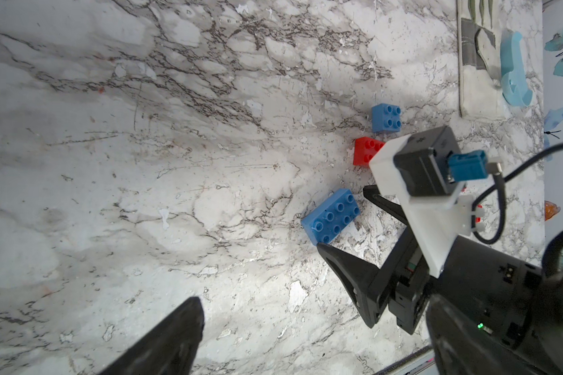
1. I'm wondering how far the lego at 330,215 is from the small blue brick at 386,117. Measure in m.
0.142 m
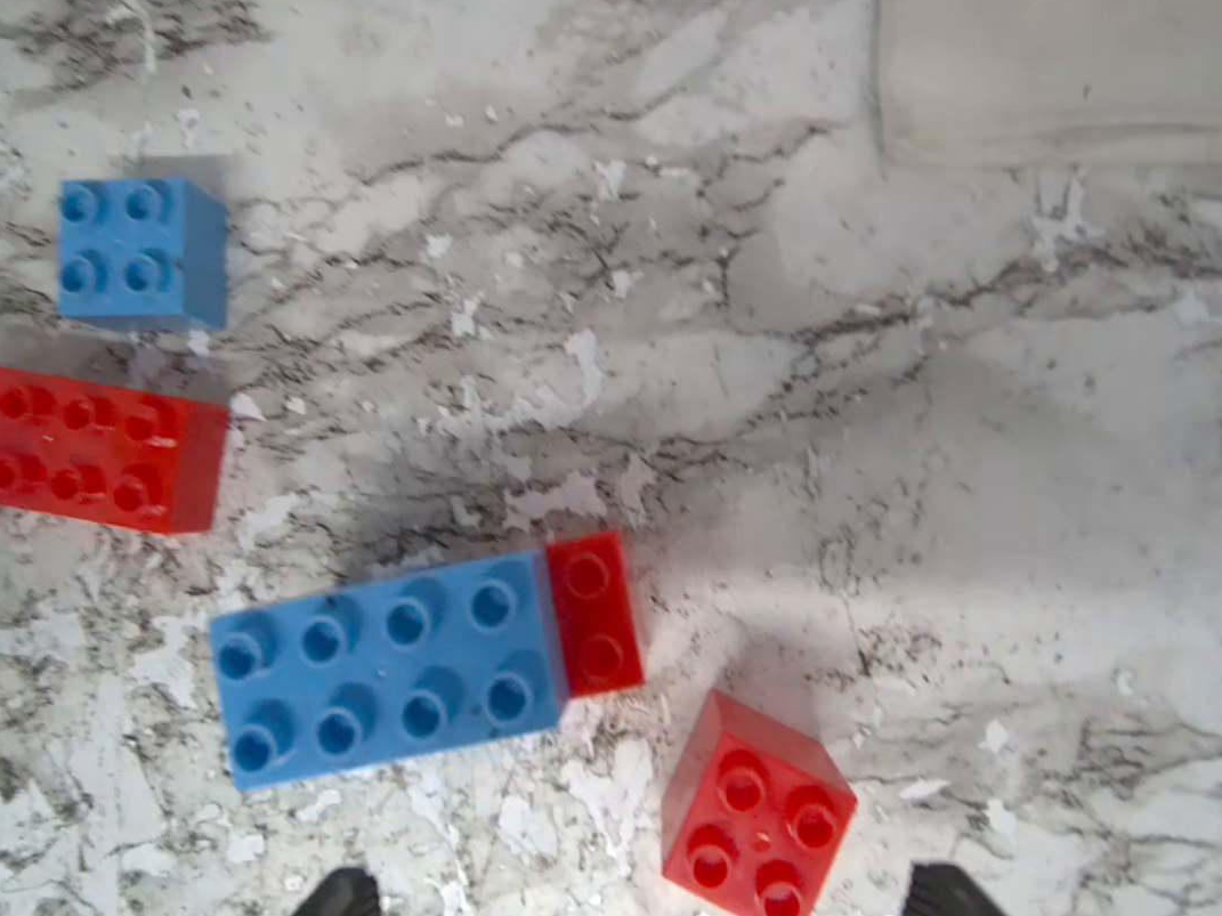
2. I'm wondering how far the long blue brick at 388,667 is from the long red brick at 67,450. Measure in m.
0.111 m
